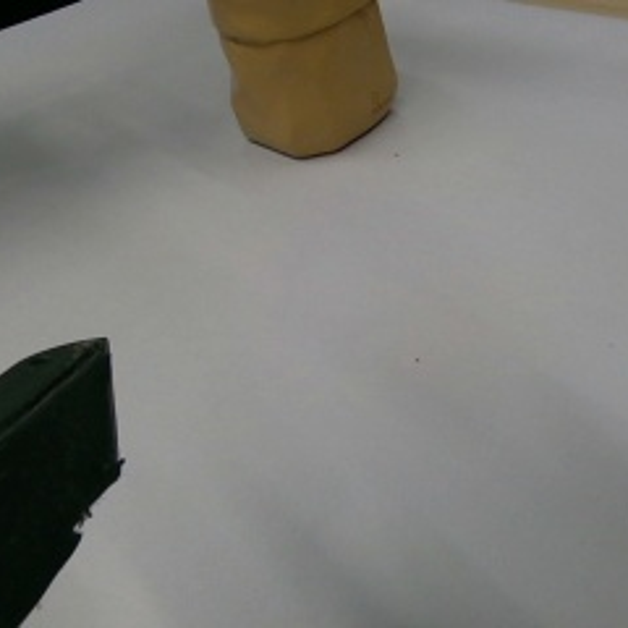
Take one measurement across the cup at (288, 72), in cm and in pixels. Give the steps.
Actual size: about 7.8 cm
Opposite edges: (230, 86), (388, 49)
Size in pixels = sqrt((388 - 230)^2 + (86 - 49)^2) = 162 px
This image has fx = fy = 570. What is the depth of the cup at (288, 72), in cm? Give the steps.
Distance from the camera = focal length * actual size / size in pixels = 570 * 7.8 / 162 = 27.4 cm
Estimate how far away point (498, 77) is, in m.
0.310
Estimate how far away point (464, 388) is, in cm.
17.6
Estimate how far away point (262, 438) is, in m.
0.174
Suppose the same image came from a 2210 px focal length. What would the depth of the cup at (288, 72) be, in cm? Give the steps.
Distance from the camera = focal length * actual size / size in pixels = 2210 * 7.8 / 162 = 106.4 cm
